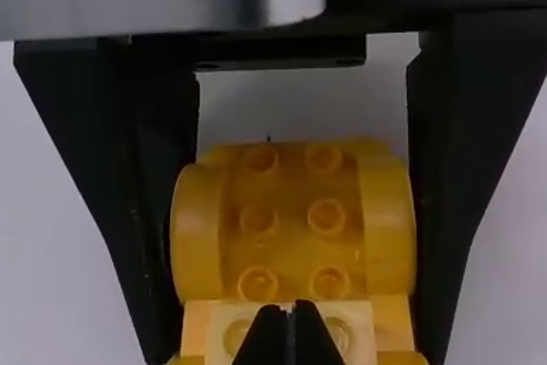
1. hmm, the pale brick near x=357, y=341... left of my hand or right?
right
